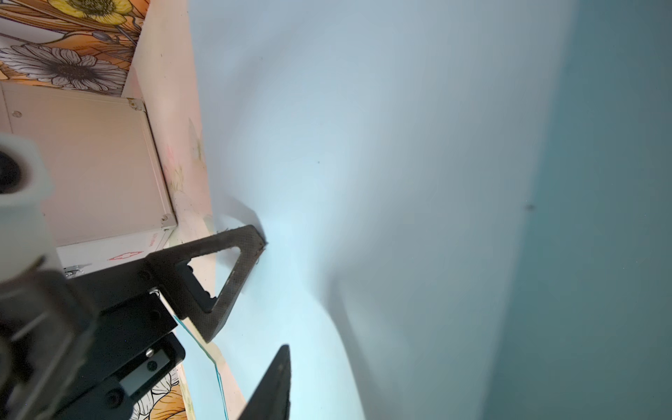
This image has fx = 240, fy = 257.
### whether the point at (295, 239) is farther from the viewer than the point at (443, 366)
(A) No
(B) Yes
(B) Yes

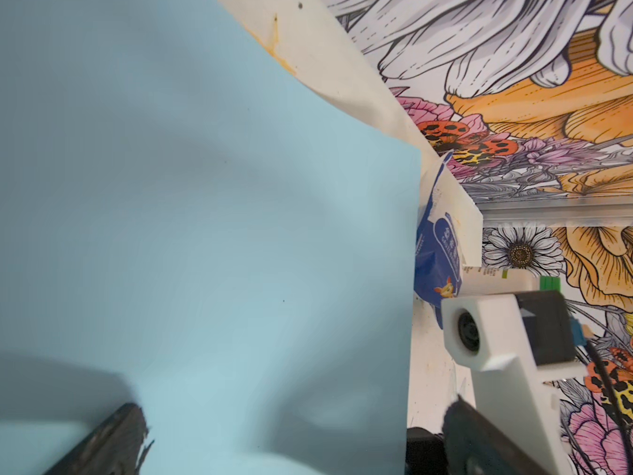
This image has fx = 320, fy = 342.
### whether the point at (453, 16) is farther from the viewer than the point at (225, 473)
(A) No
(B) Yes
(B) Yes

